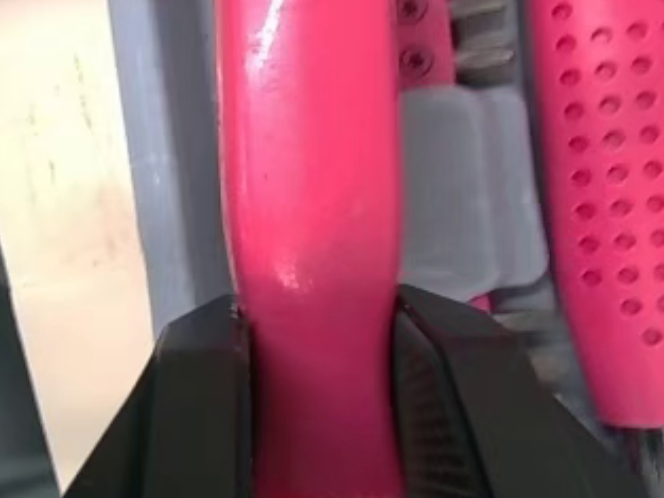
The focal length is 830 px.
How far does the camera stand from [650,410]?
0.404 feet

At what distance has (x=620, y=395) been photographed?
125 mm

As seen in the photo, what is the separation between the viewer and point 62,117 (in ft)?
0.50

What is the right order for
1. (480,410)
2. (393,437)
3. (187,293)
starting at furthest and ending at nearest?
1. (187,293)
2. (393,437)
3. (480,410)

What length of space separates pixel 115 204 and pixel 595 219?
83mm

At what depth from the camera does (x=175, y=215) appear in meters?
0.12

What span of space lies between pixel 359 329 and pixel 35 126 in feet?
0.31

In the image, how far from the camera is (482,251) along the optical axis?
0.411 feet

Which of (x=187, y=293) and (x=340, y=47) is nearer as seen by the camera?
(x=340, y=47)

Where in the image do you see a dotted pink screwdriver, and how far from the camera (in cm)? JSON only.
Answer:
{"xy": [601, 90], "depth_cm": 11.9}

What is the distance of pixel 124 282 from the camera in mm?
153

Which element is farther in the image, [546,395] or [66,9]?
[66,9]

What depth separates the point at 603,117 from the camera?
11.9cm

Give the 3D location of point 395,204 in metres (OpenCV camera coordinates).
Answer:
(0.007, -0.005, 0.092)

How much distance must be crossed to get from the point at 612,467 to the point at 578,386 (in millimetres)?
64

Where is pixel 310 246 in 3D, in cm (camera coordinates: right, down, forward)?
(-0.2, 0.0, 8.9)

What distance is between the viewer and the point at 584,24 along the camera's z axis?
0.389 ft
